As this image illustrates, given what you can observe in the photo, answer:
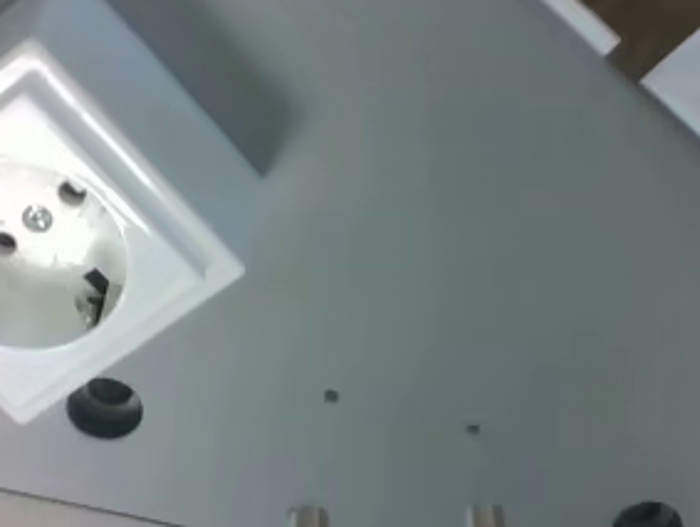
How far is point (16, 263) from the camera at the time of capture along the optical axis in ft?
1.013

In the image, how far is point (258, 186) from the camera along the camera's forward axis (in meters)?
0.333

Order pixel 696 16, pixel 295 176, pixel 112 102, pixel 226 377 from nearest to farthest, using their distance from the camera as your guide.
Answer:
pixel 112 102 < pixel 696 16 < pixel 295 176 < pixel 226 377

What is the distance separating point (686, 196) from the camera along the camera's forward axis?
0.338m

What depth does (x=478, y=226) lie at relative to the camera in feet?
1.120

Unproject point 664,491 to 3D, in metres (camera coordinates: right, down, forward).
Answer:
(0.077, 0.055, 0.374)

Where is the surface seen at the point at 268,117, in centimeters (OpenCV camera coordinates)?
(-1.8, -3.2, 33.0)

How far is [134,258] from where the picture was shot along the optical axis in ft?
0.950

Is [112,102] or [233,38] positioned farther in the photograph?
[233,38]

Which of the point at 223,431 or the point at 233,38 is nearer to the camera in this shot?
the point at 233,38

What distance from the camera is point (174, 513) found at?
14.85 inches

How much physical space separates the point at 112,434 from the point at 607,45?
14.7 cm

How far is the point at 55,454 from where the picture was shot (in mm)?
369

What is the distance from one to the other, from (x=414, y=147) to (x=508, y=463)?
0.086 m

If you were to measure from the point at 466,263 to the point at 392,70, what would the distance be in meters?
0.049

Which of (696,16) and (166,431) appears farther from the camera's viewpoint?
(166,431)

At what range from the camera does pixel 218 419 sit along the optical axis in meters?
0.365

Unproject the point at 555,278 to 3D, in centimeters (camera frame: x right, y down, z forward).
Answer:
(4.6, 0.3, 34.7)

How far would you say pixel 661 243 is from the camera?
1.125ft

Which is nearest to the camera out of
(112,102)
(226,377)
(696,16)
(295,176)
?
(112,102)

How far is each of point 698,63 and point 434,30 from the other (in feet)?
0.180

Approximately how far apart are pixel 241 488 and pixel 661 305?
0.110 metres

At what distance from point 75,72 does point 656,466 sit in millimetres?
174
